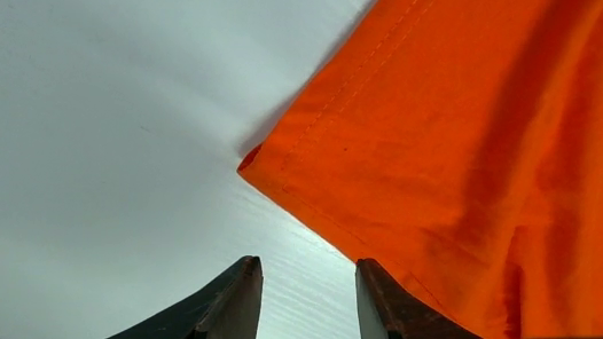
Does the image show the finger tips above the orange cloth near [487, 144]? no
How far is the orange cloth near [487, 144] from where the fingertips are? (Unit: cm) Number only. 10.1
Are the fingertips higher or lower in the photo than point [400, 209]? lower
